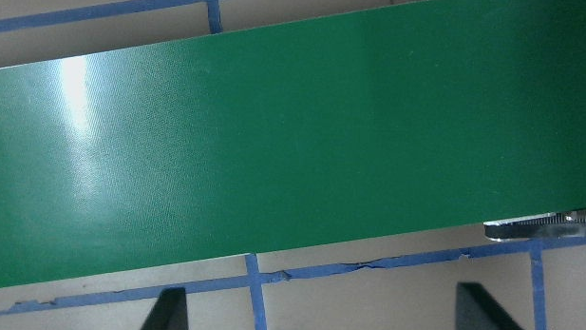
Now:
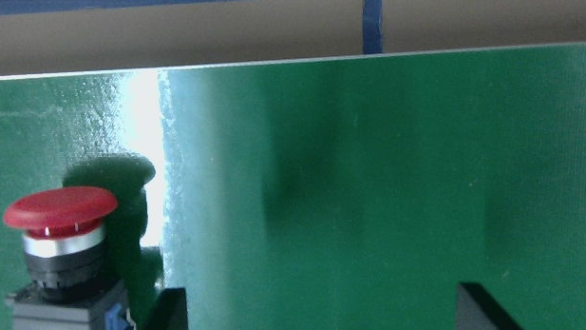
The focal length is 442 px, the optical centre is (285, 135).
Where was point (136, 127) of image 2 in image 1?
[58, 95]
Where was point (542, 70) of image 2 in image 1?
[286, 37]
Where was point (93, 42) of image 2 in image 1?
[29, 51]
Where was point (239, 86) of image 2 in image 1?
[118, 63]
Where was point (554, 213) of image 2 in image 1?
[305, 117]
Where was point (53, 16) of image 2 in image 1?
out of view
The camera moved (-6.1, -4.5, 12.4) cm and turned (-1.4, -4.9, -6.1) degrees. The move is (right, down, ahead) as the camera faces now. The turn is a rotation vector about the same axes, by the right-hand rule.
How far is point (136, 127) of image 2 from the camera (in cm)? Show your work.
In image 1: (58, 95)
Lens distortion: small
Corrected for the turn = (58, 95) rotated by (1.4, 4.9, 6.1) degrees = (109, 65)
Disparity in y = 65 - 127 = -62 px
Pixels from centre = 65 - 135 = -70 px
Depth = (focal length * move down - pixels from centre * move ahead) / disparity = (442 * (-4.5) - (-70) * 12.4) / (-62) = (-1989 - (-868)) / (-62) = -1121 / (-62) = 18.1 cm
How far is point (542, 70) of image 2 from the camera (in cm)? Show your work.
In image 1: (286, 37)
Lens distortion: small
Corrected for the turn = (286, 37) rotated by (1.4, 4.9, 6.1) degrees = (335, 28)
Disparity in x = 335 - 542 = -207 px
Pixels from centre = 335 - 285 = 50 px
Depth = (focal length * move right - pixels from centre * move ahead) / disparity = (442 * (-6.1) - 50 * 12.4) / (-207) = (-2696.2 - 620) / (-207) = -3316.2 / (-207) = 16.0 cm
